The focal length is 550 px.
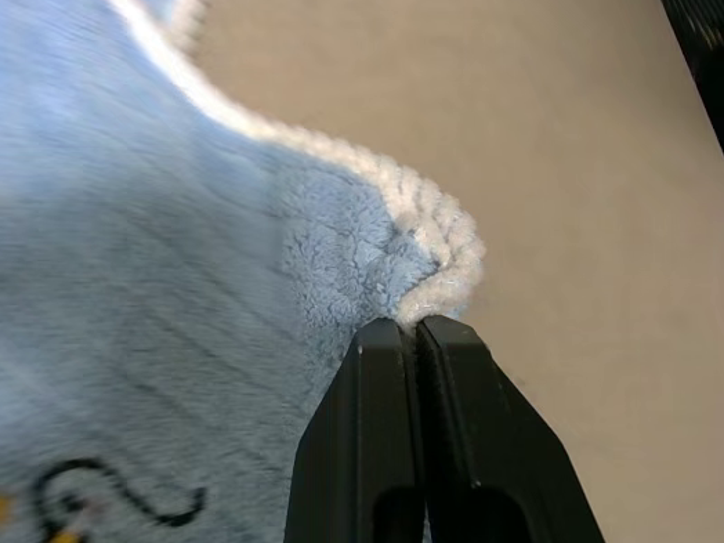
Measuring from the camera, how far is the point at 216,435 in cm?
9.4

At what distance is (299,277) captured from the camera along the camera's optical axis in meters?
0.108

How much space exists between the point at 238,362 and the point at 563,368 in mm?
71

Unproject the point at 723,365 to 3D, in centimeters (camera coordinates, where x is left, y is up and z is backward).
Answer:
(-9.0, -2.3, -13.6)

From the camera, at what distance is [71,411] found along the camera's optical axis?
0.301 ft

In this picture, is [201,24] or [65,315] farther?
[201,24]

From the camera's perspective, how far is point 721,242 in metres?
0.153

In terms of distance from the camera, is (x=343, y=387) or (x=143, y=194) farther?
(x=143, y=194)

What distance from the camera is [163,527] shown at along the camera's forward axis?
87 millimetres

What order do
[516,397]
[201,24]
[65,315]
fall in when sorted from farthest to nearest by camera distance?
[201,24]
[65,315]
[516,397]

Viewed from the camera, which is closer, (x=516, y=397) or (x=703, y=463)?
(x=516, y=397)

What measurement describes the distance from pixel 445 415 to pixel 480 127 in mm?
98

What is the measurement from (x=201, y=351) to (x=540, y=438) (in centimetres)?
6.2

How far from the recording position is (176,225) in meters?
0.110

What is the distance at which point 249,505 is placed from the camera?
0.091 meters

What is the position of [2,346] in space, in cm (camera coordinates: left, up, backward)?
(6.4, -1.3, -9.4)

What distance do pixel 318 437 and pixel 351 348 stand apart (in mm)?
16

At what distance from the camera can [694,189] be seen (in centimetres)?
15.7

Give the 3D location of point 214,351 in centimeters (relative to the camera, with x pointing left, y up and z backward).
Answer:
(2.7, -1.5, -10.1)

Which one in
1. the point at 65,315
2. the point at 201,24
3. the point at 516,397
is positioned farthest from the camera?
the point at 201,24

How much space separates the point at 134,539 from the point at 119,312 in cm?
4.0

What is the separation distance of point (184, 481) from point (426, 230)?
0.065 meters

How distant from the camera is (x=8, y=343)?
0.310 ft
